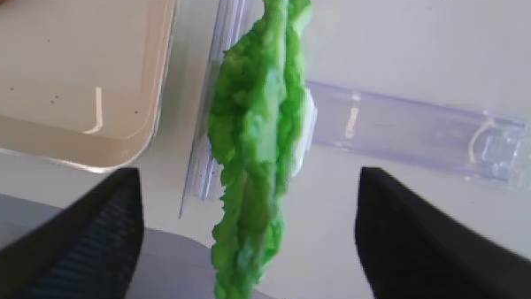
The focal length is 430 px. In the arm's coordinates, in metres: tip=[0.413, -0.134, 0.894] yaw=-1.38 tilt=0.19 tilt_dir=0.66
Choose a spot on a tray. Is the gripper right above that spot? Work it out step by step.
Tray: at (65, 61)
Going straight down, the gripper lands at: (248, 196)
Gap right in the image: about -0.109 m
Gap up in the image: about 0.025 m
Image right, in the arm's axes = (cos(yaw), sin(yaw)) = (cos(-1.38), sin(-1.38)) = (0.190, -0.982)
Image up, in the arm's axes = (-sin(yaw), cos(yaw)) = (0.982, 0.190)
Move = gap right * image right + gap up * image up = -0.109 * (0.190, -0.982) + 0.025 * (0.982, 0.190) = (0.004, 0.112) m
Target = tip + move = (0.413, -0.134) + (0.004, 0.112) = (0.417, -0.022) m
Length of the move = sqrt(0.004^2 + 0.112^2) = 0.112 m
Lined up (within 0.02 m)? 0.112 >= 0.02, so no
